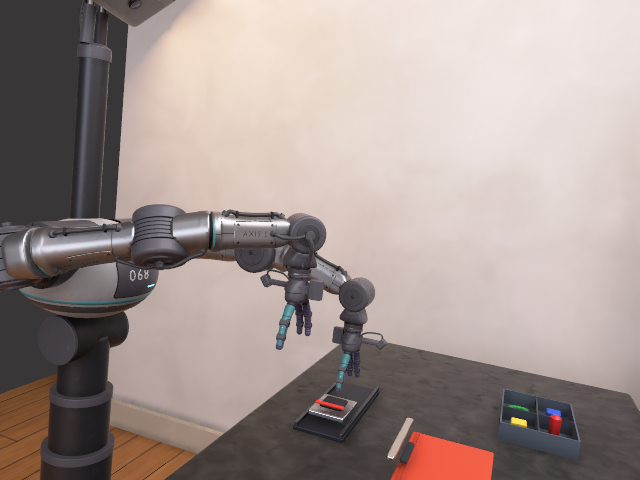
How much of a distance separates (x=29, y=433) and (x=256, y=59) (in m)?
1.97

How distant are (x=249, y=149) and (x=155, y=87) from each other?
56.3 cm

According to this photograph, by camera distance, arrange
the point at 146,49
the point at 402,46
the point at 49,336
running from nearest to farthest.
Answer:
the point at 49,336 < the point at 402,46 < the point at 146,49

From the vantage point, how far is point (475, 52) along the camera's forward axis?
6.317ft

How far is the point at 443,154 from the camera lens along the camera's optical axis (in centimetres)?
198.9

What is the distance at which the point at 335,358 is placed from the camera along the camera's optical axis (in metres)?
1.38

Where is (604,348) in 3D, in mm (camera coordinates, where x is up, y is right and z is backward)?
(-375, 983, -1839)

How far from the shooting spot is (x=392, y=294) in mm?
2093

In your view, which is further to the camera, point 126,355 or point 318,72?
point 126,355

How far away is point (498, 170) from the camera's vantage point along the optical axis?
1.92 meters

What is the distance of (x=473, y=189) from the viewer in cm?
195.9

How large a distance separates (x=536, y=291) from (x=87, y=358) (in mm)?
1514

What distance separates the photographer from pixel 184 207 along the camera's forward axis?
2.41 meters

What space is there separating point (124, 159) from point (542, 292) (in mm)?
1907

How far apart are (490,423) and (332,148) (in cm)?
132.6

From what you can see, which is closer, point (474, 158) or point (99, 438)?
point (99, 438)

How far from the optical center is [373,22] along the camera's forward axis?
2.05m

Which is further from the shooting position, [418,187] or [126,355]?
[126,355]

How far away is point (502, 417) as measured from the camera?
110.2cm

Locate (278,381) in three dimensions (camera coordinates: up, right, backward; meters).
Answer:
(-0.610, -0.179, -2.297)

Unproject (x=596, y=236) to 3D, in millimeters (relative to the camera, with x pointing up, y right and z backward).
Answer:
(12, 948, -1825)

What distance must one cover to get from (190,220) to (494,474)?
2.116 feet

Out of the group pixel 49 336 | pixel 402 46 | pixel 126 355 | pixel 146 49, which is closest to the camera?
pixel 49 336
